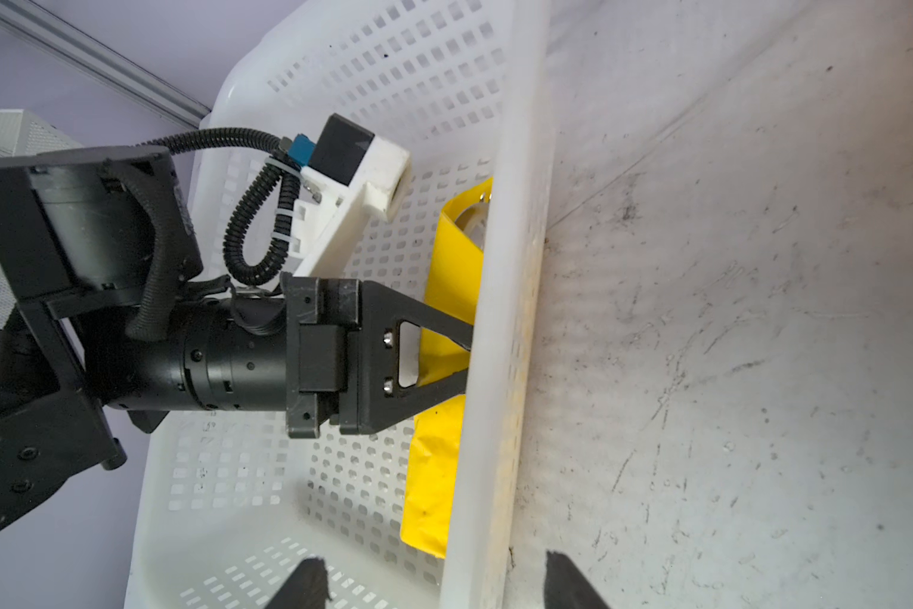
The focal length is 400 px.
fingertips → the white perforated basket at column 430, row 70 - 9.4 inches
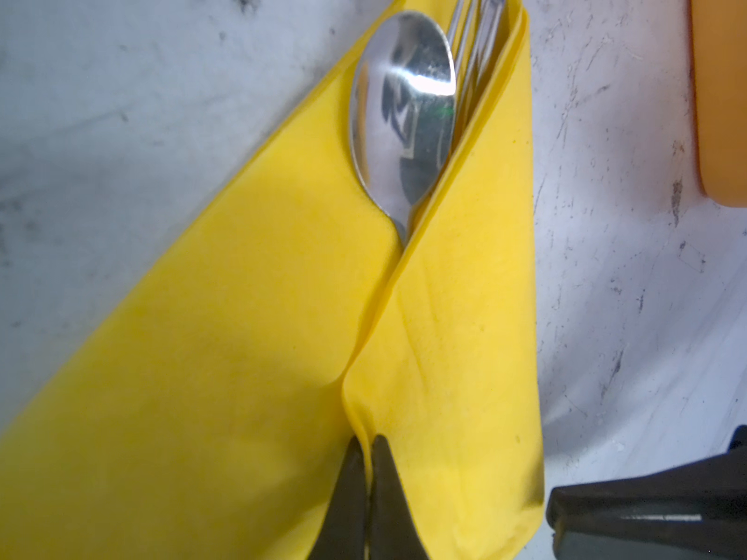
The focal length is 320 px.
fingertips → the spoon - 3.6 inches
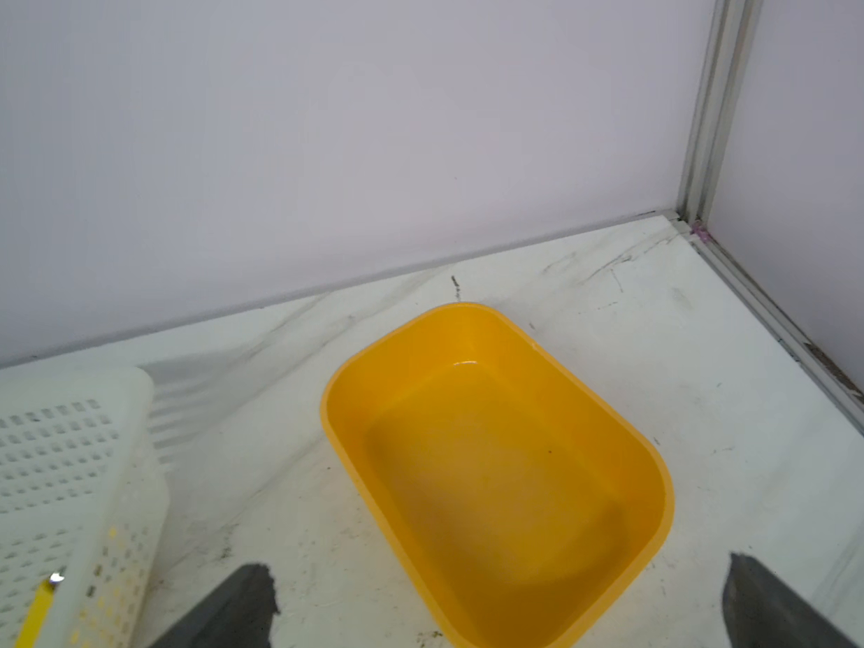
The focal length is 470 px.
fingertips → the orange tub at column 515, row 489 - 10.8 inches
